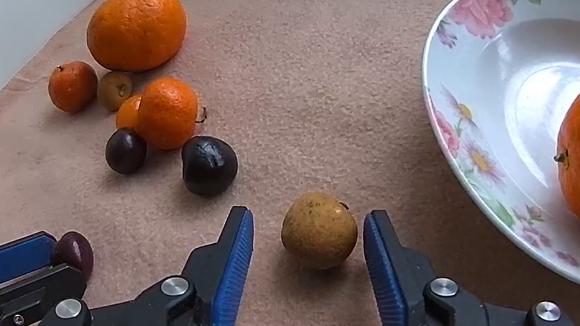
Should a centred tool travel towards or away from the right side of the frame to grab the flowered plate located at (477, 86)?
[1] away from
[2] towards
[2]
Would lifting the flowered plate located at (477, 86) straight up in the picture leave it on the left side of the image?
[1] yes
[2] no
[2]
